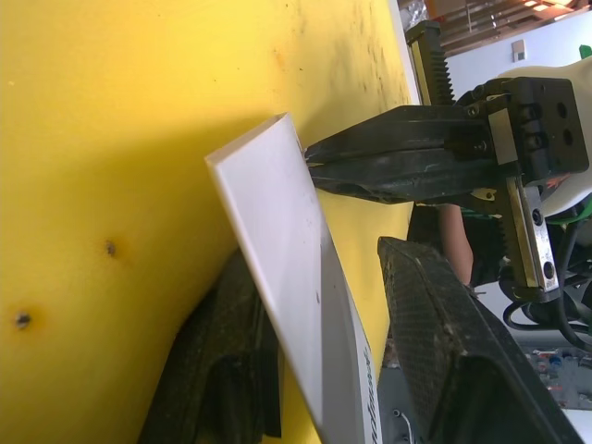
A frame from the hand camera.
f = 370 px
What's the camera's distance to the spot at pixel (x=331, y=77)?
A) 16 cm B) 30 cm
-> A
I need to know if the spot at pixel (x=190, y=80) is closer than 4 cm to the camera.
A) Yes B) No
-> B
Judging from the image, how far is the spot at pixel (x=343, y=59) from the spot at pixel (x=190, y=80)?
A) 12 cm B) 7 cm
-> A
the camera and the spot at pixel (x=425, y=248) more than 12 cm apart?
A) No B) Yes
-> A
Find the real distance, not the image one, between the spot at pixel (x=373, y=43) and the spot at pixel (x=425, y=248).
A) 20 cm B) 11 cm
-> A
From this vantage point, how far off is the spot at pixel (x=166, y=277)?
A) 7 cm B) 2 cm C) 11 cm D) 4 cm
-> A
